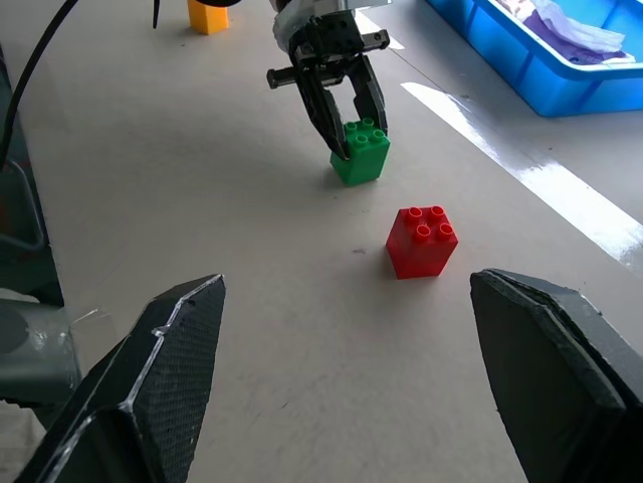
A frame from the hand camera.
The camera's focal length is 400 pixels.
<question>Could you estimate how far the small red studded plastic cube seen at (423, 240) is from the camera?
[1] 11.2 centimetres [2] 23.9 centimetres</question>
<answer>[2]</answer>
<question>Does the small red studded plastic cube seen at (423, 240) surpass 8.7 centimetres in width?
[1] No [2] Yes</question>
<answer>[1]</answer>
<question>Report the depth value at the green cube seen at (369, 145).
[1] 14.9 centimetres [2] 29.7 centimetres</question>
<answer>[2]</answer>
